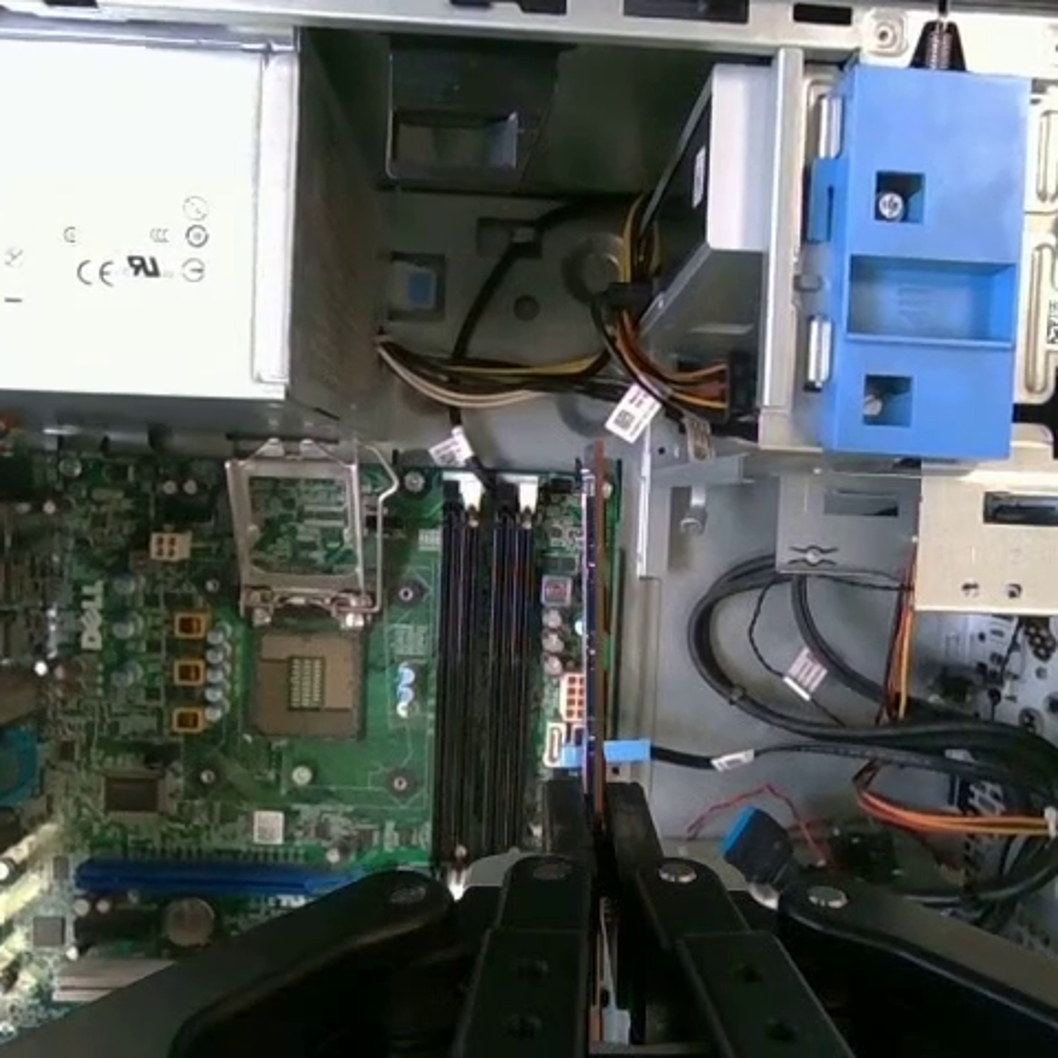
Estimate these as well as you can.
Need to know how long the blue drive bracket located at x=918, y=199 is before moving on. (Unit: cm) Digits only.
8.1
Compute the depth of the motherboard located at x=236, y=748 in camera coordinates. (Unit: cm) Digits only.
33.8
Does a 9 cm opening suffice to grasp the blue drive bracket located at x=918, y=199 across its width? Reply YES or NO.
YES
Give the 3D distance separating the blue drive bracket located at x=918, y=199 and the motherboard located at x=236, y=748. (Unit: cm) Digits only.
29.4
